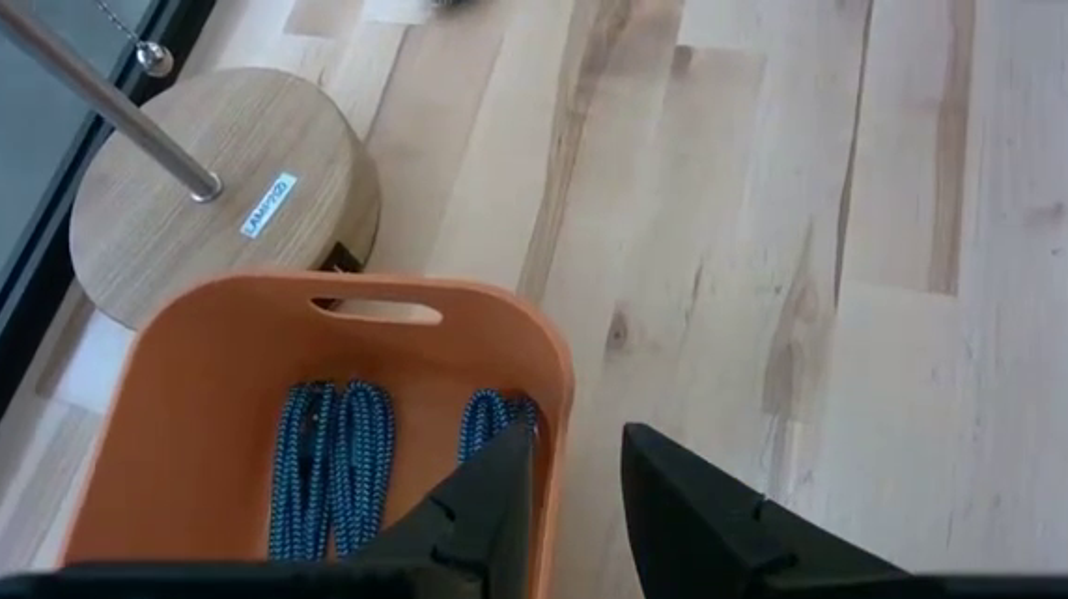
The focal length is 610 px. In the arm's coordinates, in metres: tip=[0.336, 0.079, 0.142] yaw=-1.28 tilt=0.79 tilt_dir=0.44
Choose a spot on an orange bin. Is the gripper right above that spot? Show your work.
Orange bin: pixel (318, 439)
Spot straight below the gripper: (598, 535)
Offset right in the picture ≈ -0.109 m
Offset up in the picture ≈ 0.038 m
Picture right, in the arm's axes = (cos(yaw), sin(yaw)) = (cos(-1.28), sin(-1.28)) = (0.287, -0.958)
Picture up, in the arm's axes = (-sin(yaw), cos(yaw)) = (0.958, 0.287)
Move = offset right × picture right + offset up × picture up = -0.109 × (0.287, -0.958) + 0.038 × (0.958, 0.287) = (0.005, 0.115) m
New position = tip + move = (0.336, 0.079) + (0.005, 0.115) = (0.341, 0.194) m
Distance to move = √(0.005² + 0.115²) = 0.115 m
Lined up (within 0.02 m)? 0.115 ≥ 0.02, so no
